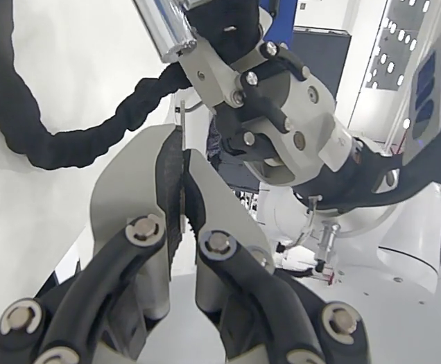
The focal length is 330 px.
z offset point (203, 7) from the lock at pixel (161, 11) ... 0.02 metres
point (313, 201) depth from viewpoint ... 0.24 metres
point (238, 333) camera depth ... 0.09 metres
point (258, 256) distance to camera ... 0.10 metres
distance from camera to point (283, 323) ... 0.07 metres
point (23, 245) z distance from camera ... 0.26 metres
3D dist the lock at pixel (161, 11) to point (258, 256) ... 0.10 metres
point (150, 216) camera range ... 0.09 metres
